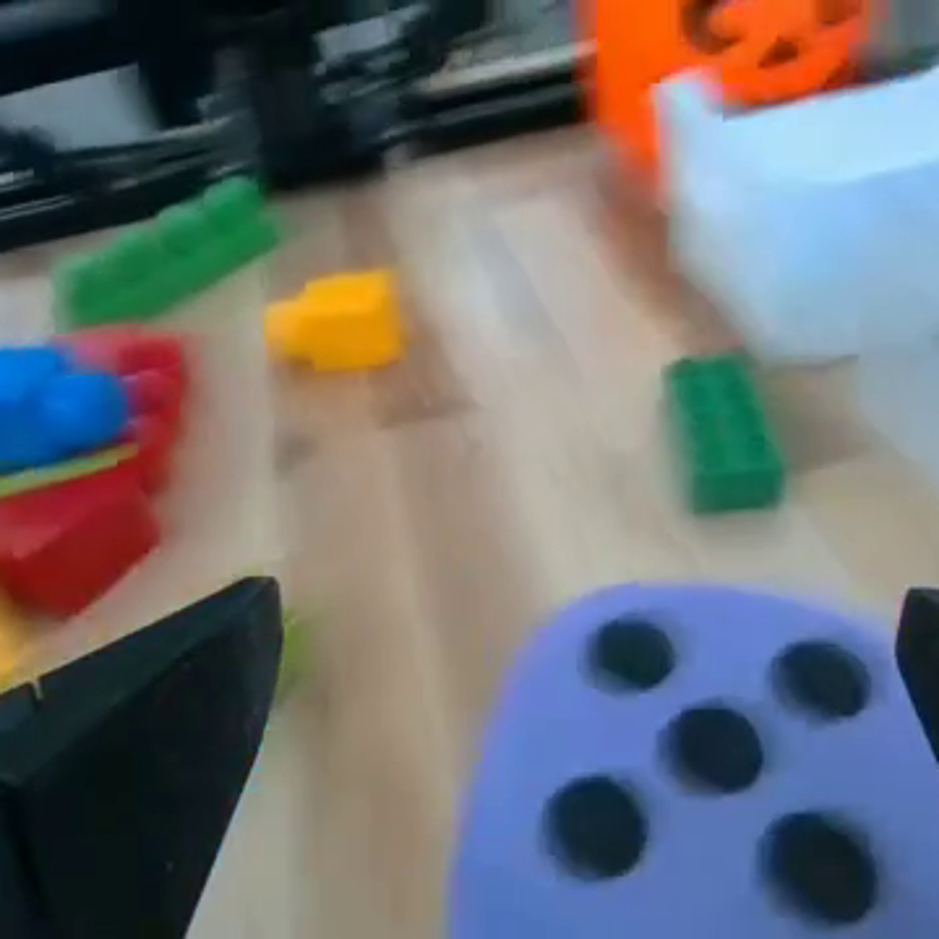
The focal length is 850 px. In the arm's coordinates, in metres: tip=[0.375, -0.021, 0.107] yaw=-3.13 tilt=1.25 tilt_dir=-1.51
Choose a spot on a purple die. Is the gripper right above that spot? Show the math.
Purple die: at (713, 799)
Where the gripper would land: (616, 807)
Error right in the picture: about 0.015 m
Error up in the picture: about 0.000 m
Picture right, in the arm's axes = (cos(yaw), sin(yaw)) = (cos(-3.13), sin(-3.13)) = (-1.000, -0.012)
Picture up, in the arm's axes = (-sin(yaw), cos(yaw)) = (0.012, -1.000)
Move = error right * picture right + error up * picture up = 0.015 * (-1.000, -0.012) + 0.000 * (0.012, -1.000) = (-0.015, 0.000) m
New position = tip + move = (0.375, -0.021) + (-0.015, 0.000) = (0.360, -0.021) m
Length of the move = sqrt((-0.015)^2 + 0.000^2) = 0.015 m
Lined up (within 0.02 m)? 0.015 < 0.02, so yes
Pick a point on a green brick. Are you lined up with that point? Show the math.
Green brick: at (731, 457)
Where the gripper would land: (616, 807)
Error right in the picture: about 0.048 m
Error up in the picture: about 0.150 m
Picture right, in the arm's axes = (cos(yaw), sin(yaw)) = (cos(-3.13), sin(-3.13)) = (-1.000, -0.012)
Picture up, in the arm's axes = (-sin(yaw), cos(yaw)) = (0.012, -1.000)
Move = error right * picture right + error up * picture up = 0.048 * (-1.000, -0.012) + 0.150 * (0.012, -1.000) = (-0.046, -0.151) m
New position = tip + move = (0.375, -0.021) + (-0.046, -0.151) = (0.329, -0.172) m
Length of the move = sqrt((-0.046)^2 + (-0.151)^2) = 0.158 m
Lined up (within 0.02 m)? 0.158 >= 0.02, so no
